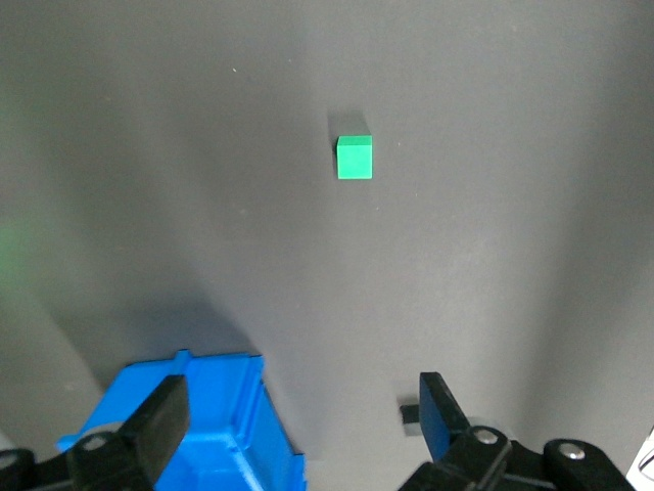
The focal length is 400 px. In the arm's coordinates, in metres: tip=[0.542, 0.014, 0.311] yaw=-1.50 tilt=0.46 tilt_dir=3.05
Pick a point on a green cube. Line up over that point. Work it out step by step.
Green cube: at (353, 148)
Where the gripper would land: (340, 167)
Gap right in the image ≈ 0.012 m
Gap up in the image ≈ 0.020 m
Image right, in the arm's axes = (cos(yaw), sin(yaw)) = (cos(-1.50), sin(-1.50)) = (0.071, -0.997)
Image up, in the arm's axes = (-sin(yaw), cos(yaw)) = (0.997, 0.071)
Move = gap right * image right + gap up * image up = 0.012 * (0.071, -0.997) + 0.020 * (0.997, 0.071) = (0.021, -0.011) m
Goal = tip + move = (0.542, 0.014) + (0.021, -0.011) = (0.563, 0.003) m
Distance to move = sqrt(0.021^2 + (-0.011)^2) = 0.024 m
Lined up to begin with (within 0.02 m)? 0.024 >= 0.02, so no
